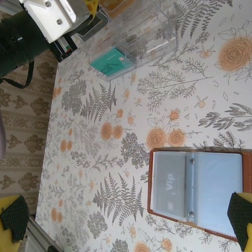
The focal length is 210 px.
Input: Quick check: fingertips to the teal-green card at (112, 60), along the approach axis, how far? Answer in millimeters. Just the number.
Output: 359
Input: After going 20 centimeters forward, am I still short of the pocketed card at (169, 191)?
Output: No
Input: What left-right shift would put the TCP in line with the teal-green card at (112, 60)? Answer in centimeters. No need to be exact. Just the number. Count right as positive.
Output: -3
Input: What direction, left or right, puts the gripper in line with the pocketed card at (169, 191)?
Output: right
